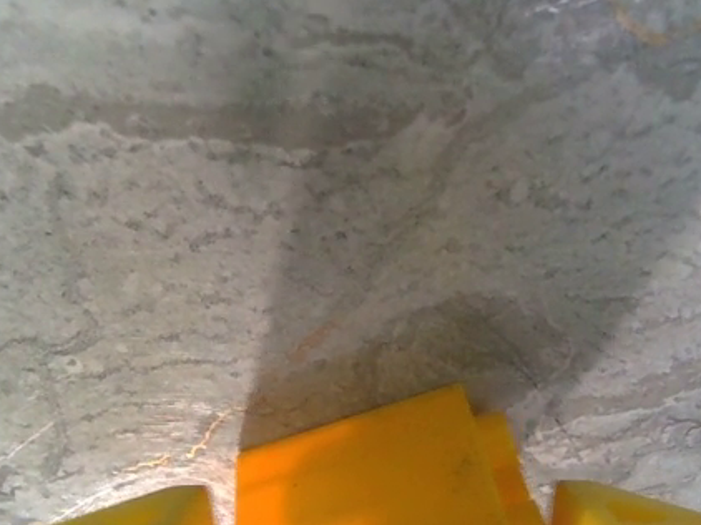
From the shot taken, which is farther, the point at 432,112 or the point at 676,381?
the point at 676,381

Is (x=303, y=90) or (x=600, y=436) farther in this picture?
(x=600, y=436)

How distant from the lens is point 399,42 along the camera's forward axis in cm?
6.9

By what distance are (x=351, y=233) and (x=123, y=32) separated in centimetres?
3.4

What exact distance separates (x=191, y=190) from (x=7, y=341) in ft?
0.113

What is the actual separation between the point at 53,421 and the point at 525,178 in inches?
2.97

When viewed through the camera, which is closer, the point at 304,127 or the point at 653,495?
the point at 304,127

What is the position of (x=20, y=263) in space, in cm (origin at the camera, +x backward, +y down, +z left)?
(-8.0, 0.0, 4.0)

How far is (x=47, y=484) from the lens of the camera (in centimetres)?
10.5

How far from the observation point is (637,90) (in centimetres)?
7.5

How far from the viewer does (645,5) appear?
2.73 inches

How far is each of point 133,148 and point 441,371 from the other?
5.5 centimetres

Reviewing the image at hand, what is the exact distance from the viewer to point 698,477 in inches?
5.00

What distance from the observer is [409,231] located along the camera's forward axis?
8.3 cm

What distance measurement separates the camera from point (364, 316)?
91mm

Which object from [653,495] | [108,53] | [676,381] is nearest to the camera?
[108,53]

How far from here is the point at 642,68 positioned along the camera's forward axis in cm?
7.4

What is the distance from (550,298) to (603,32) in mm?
38

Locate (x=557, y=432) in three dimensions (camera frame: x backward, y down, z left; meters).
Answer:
(-0.112, 0.030, -0.036)

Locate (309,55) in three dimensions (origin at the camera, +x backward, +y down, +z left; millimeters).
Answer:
(-69, -22, 4)

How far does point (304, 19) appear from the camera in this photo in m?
0.066

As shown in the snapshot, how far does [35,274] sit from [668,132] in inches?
3.14

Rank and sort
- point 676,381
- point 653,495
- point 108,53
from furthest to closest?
point 653,495, point 676,381, point 108,53
